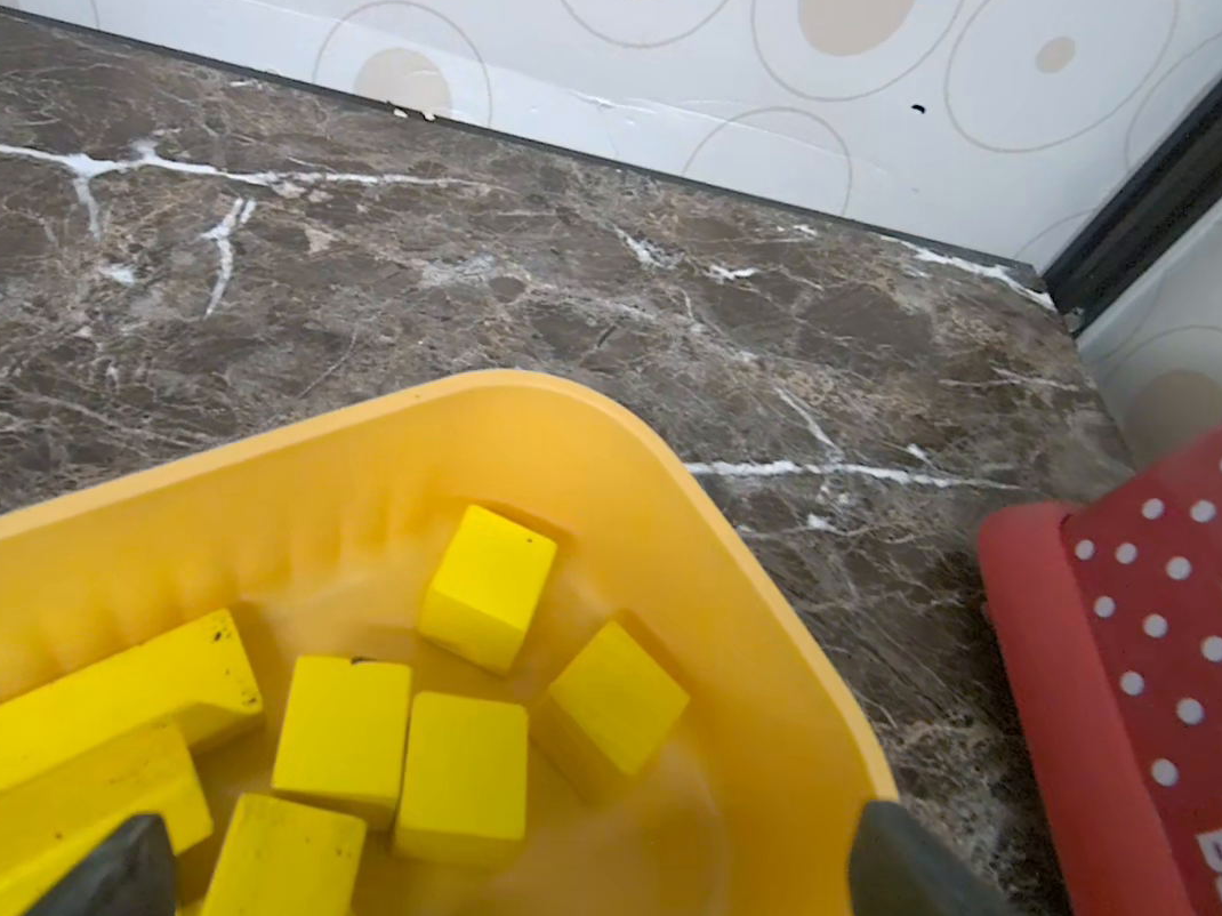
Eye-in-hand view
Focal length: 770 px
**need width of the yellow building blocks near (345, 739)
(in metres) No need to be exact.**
Roughly 0.03m.

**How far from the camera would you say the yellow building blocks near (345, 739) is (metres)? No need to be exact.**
Roughly 0.19m.

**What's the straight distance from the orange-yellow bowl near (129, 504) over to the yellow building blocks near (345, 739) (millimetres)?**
Roughly 74mm.

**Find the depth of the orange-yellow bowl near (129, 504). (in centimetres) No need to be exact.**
Roughly 18cm.

